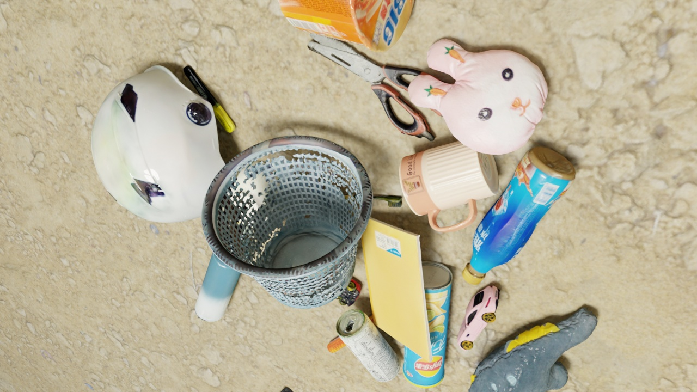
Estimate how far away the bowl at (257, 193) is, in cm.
82.9
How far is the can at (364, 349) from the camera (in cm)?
86.2
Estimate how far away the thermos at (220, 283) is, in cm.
96.3
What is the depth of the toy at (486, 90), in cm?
59.1
